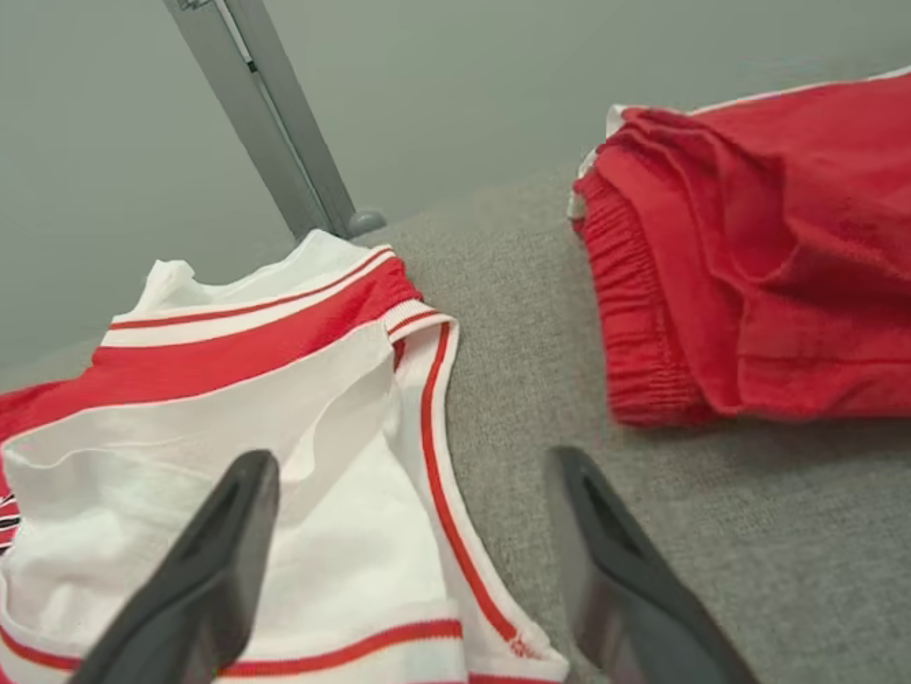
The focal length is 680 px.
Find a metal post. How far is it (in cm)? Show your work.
Position in the image: (237, 60)
Endpoints: (215, 96), (287, 57)
Apparent size = sqrt((287 - 215)^2 + (96 - 57)^2) = 82 px
Actual size ≈ 7.3 cm
Distance = focal length * actual size / apparent size = 680 * 7.3 / 82 = 60.5 cm
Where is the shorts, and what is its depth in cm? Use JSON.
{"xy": [906, 240], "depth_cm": 13.0}
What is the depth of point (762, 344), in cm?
14.1
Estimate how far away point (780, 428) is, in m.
0.17
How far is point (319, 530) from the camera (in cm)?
16.3
